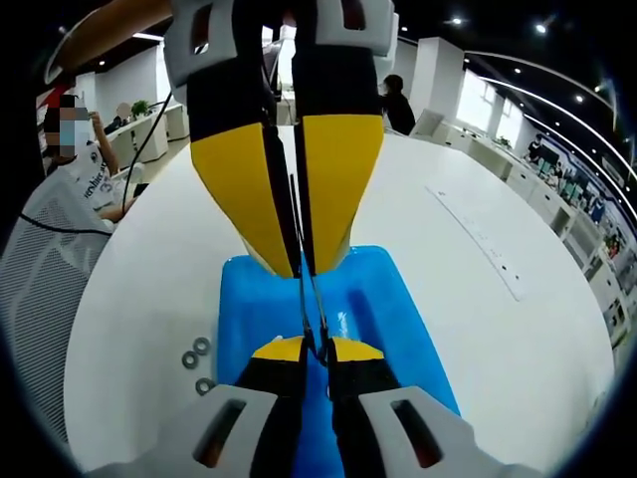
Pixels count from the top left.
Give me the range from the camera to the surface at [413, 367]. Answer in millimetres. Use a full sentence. The distance from the camera to the surface at [413, 367] is 109 millimetres.
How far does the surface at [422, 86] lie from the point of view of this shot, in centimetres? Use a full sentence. The range from the camera to the surface at [422, 86] is 281.3 centimetres.
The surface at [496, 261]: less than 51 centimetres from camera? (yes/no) Yes.
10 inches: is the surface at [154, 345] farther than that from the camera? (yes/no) No.
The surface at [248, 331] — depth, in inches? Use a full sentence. The surface at [248, 331] sits 5.7 inches from the camera.
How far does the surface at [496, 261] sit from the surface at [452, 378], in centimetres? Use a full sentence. Between the surface at [452, 378] and the surface at [496, 261], the distance is 21.2 centimetres.
